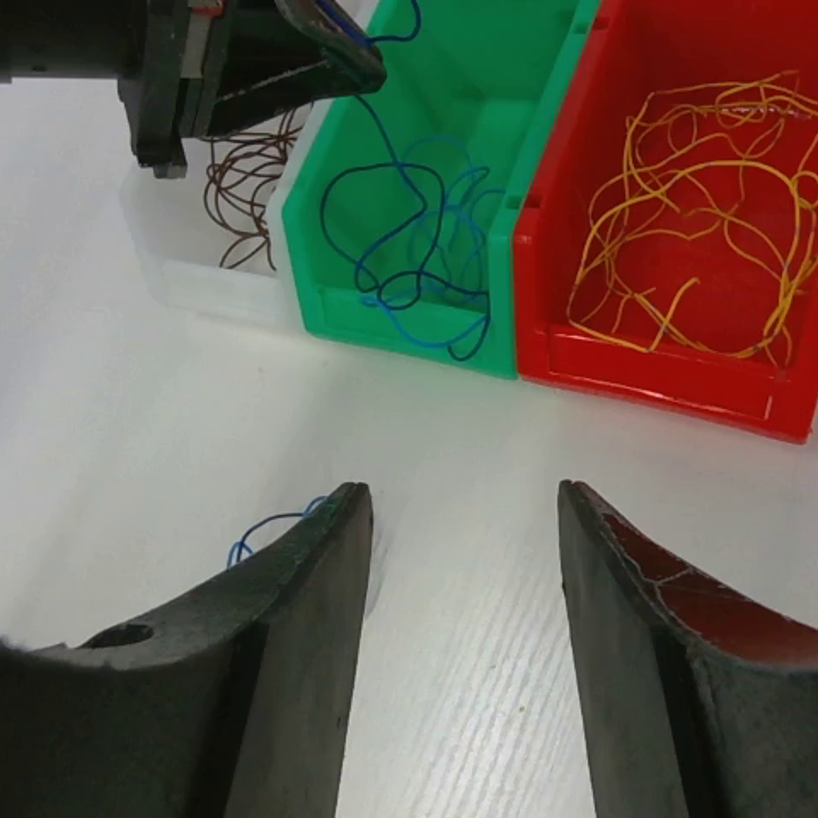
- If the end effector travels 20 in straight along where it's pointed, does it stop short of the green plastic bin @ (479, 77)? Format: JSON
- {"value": false}
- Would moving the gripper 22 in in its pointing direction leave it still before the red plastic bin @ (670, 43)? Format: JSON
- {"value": false}
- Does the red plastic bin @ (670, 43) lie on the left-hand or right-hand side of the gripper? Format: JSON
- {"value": "right"}
